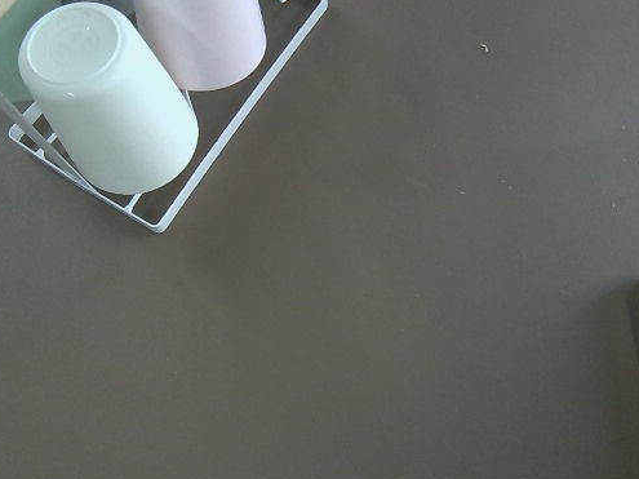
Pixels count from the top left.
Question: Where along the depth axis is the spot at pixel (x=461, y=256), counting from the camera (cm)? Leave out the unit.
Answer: 42.9

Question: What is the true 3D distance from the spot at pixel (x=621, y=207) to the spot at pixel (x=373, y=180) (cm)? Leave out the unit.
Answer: 18.4

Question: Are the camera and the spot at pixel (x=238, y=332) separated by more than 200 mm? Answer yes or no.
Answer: Yes

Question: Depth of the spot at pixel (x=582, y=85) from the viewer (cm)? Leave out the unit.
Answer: 46.9

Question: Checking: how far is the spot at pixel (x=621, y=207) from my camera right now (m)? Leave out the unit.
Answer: 0.440

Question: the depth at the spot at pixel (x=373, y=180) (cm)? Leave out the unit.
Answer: 44.5

